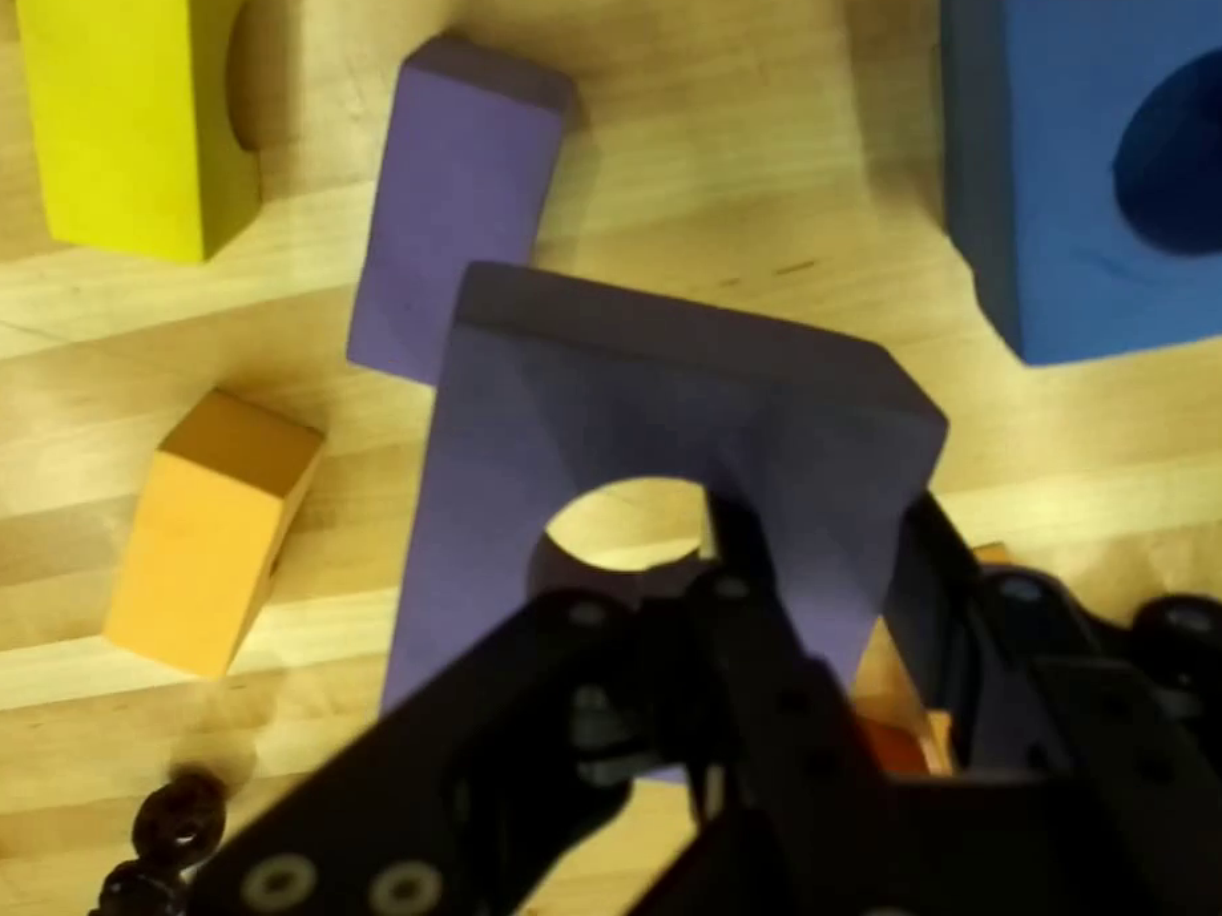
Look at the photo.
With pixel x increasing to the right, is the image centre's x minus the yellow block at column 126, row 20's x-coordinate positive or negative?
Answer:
positive
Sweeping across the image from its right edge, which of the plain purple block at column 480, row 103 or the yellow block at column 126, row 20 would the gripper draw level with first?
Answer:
the plain purple block
